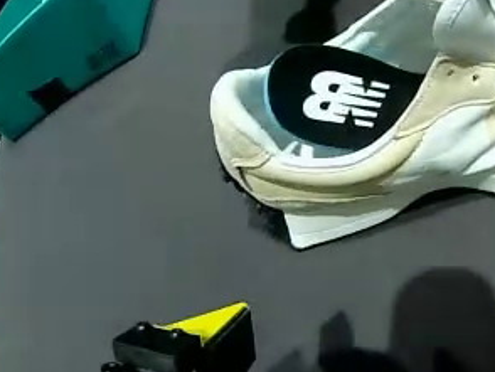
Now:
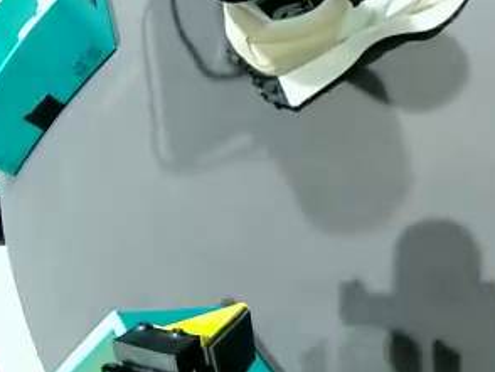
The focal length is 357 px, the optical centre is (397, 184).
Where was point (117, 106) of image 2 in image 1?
[115, 128]
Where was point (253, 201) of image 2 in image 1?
hidden
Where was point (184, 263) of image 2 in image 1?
hidden
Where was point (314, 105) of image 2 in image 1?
[326, 247]
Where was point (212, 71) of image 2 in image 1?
hidden
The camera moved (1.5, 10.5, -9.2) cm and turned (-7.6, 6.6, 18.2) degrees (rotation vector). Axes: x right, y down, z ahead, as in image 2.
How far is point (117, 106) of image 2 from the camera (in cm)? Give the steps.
Same point in image 1: (115, 128)
Lens distortion: too large to triangulate
Estimated depth: about 34.1 cm
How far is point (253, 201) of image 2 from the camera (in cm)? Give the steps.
Same point in image 1: hidden, so can't triangulate
Estimated depth: about 30.5 cm
